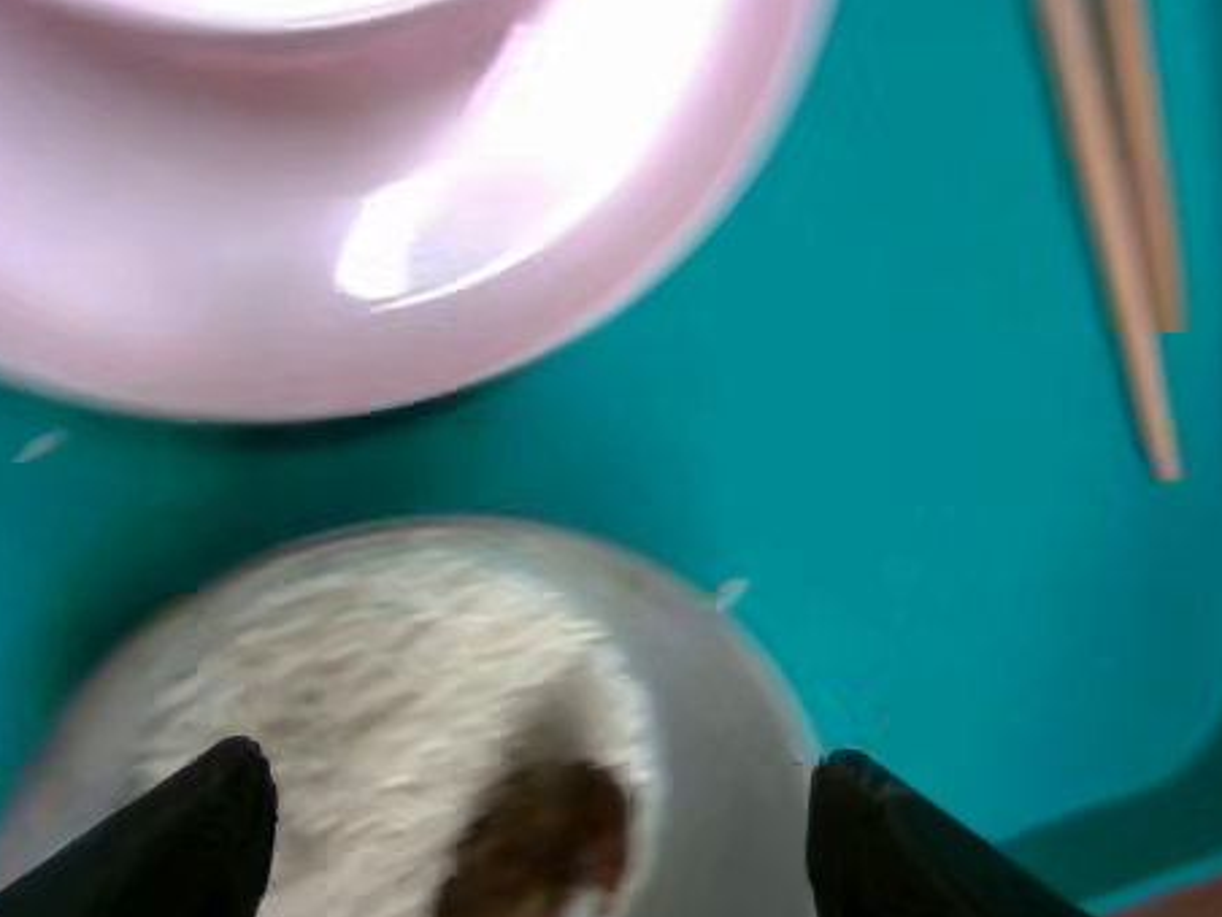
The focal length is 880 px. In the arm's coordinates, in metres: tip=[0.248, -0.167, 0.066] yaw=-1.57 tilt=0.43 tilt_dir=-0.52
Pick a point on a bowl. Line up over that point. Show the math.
Bowl: pixel (758, 718)
Going straight down, the gripper lands at: (458, 630)
Offset right in the picture: about 0.054 m
Offset up in the picture: about -0.015 m
Picture right, in the arm's axes = (cos(yaw), sin(yaw)) = (cos(-1.57), sin(-1.57)) = (0.001, -1.000)
Picture up, in the arm's axes = (-sin(yaw), cos(yaw)) = (1.000, 0.001)
Move = offset right * picture right + offset up * picture up = 0.054 * (0.001, -1.000) + (-0.015) * (1.000, 0.001) = (-0.015, -0.054) m
New position = tip + move = (0.248, -0.167) + (-0.015, -0.054) = (0.233, -0.221) m
Distance to move = sqrt((-0.015)^2 + (-0.054)^2) = 0.056 m
Lined up before the move (within 0.02 m)? 0.056 >= 0.02, so no
